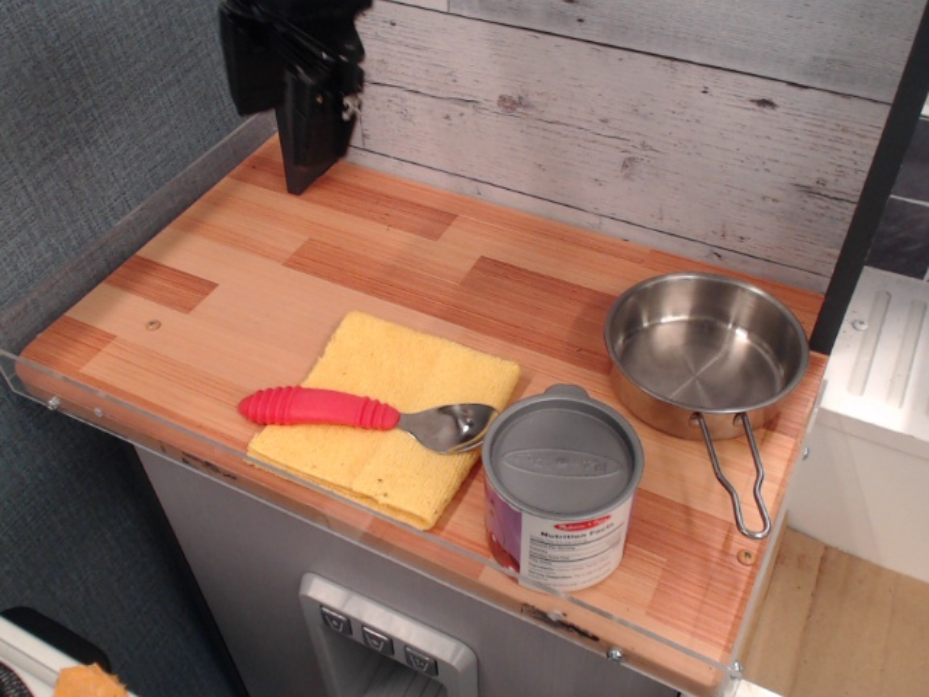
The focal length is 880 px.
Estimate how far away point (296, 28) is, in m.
0.369
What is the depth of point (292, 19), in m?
0.372
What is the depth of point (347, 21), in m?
0.379
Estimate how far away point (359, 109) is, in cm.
37.9
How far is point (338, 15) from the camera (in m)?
0.381
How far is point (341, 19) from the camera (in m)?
0.379
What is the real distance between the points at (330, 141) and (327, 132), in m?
0.006
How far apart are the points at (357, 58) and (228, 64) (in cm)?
9.5
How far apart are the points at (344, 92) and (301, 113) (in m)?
0.024
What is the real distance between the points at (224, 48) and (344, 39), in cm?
8.1
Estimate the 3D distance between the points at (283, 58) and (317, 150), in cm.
4.2
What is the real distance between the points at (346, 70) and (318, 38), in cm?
1.8
